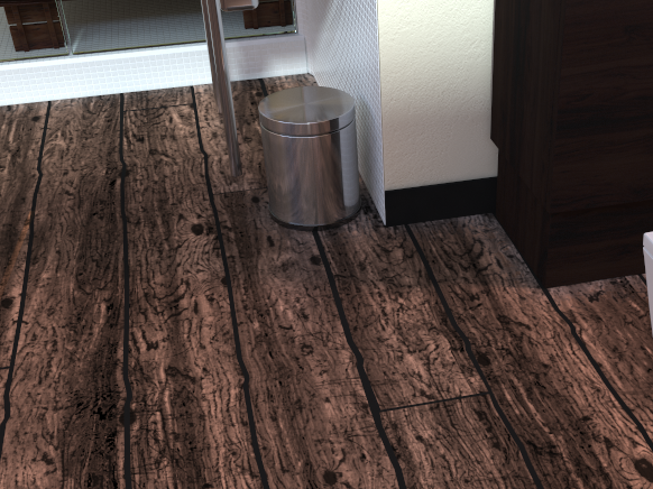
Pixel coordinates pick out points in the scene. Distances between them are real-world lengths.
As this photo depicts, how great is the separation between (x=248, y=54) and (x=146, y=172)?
66 centimetres

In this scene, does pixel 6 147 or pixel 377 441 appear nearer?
pixel 377 441

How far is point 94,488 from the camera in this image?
5.42 feet

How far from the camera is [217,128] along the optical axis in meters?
2.82

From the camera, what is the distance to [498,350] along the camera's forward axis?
1.88 m

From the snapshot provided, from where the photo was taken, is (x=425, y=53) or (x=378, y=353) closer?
(x=378, y=353)

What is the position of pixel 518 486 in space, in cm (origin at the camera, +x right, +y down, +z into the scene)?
(31, 39, 159)

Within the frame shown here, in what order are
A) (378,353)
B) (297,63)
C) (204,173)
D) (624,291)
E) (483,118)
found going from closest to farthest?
1. (378,353)
2. (624,291)
3. (483,118)
4. (204,173)
5. (297,63)

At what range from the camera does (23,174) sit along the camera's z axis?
8.63 ft

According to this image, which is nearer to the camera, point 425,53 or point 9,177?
point 425,53

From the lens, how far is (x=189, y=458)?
1.70 metres

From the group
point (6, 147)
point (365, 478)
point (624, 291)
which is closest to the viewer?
point (365, 478)

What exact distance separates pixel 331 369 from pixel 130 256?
62 centimetres

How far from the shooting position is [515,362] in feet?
6.06

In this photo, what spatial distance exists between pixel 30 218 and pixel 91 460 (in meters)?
0.89

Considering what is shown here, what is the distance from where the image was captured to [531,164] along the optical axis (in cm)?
195

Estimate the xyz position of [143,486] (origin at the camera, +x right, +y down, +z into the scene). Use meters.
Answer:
(-0.30, 0.39, 1.65)

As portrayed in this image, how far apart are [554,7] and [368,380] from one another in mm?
747

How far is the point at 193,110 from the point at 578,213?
137 cm

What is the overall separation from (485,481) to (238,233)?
933mm

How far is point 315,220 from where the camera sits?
89.9 inches

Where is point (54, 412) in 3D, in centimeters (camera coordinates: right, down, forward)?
(-48, 30, 181)

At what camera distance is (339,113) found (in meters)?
2.17
